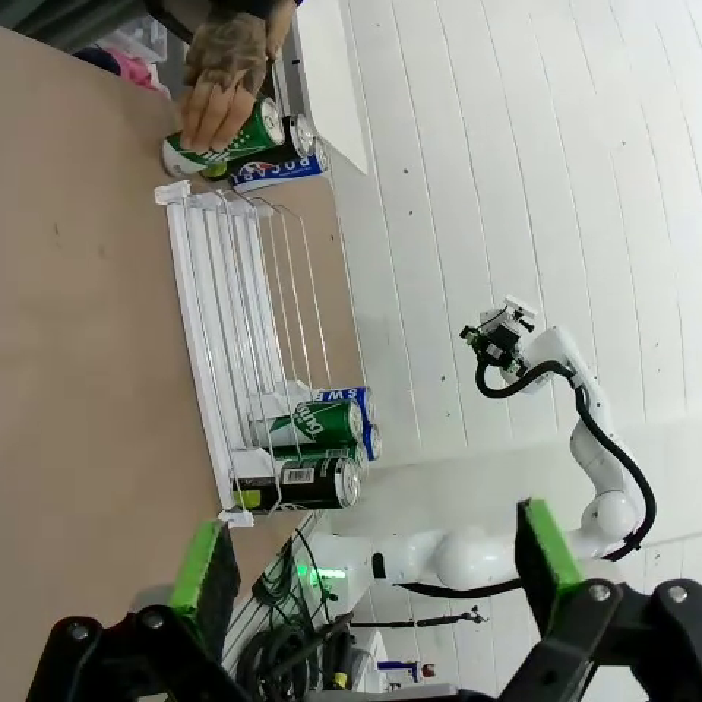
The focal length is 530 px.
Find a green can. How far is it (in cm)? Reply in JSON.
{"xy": [331, 424], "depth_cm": 61.0}
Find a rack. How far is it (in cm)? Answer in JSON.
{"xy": [240, 266], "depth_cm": 67.0}
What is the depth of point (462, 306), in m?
2.059
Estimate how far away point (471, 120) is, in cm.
195.4
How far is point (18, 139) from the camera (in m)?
0.312
